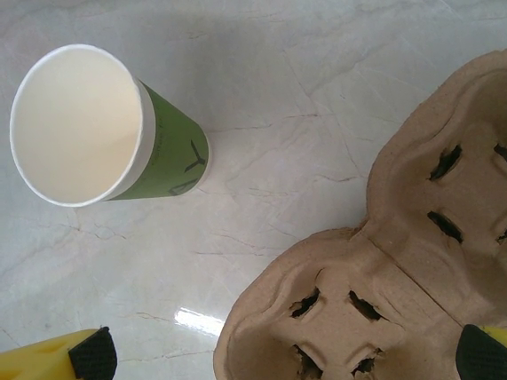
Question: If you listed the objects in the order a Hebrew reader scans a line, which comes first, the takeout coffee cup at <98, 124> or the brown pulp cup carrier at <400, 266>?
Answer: the brown pulp cup carrier

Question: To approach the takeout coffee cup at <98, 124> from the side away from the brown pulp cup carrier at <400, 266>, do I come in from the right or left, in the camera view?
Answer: left

